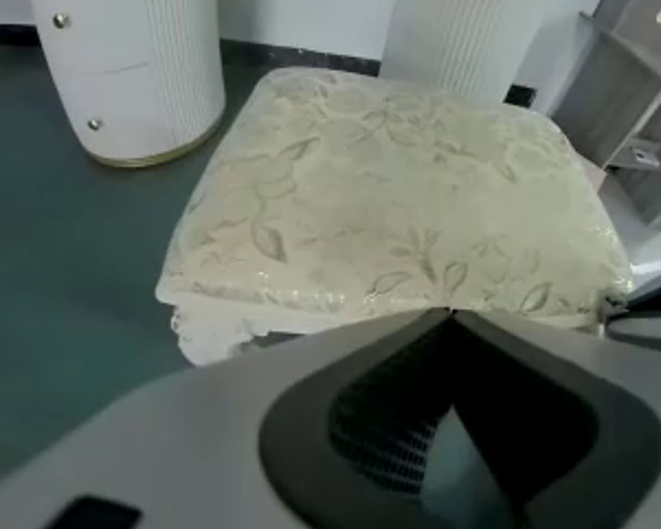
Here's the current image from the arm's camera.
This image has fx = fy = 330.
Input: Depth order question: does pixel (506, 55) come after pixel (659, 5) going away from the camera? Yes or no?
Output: no
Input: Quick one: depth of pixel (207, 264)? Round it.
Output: 8in
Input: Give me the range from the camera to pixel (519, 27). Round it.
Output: 15in
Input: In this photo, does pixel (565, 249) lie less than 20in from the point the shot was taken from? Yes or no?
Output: yes
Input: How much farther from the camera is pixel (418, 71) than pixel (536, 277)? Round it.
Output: 12in
